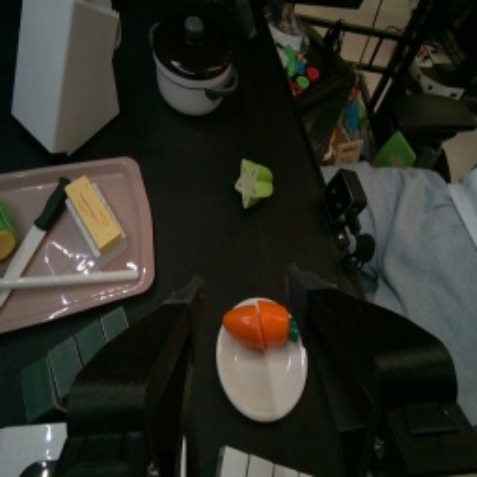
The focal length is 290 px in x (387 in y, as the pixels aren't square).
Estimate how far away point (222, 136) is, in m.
0.361
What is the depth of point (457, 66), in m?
1.387
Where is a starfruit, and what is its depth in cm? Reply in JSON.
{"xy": [256, 181], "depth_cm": 31.4}
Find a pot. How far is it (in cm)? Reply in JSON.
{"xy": [194, 79], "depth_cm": 32.5}
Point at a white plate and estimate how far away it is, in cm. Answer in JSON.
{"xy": [259, 382], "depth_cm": 25.1}
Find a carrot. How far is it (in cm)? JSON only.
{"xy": [259, 325], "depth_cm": 24.6}
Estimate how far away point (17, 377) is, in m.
0.225
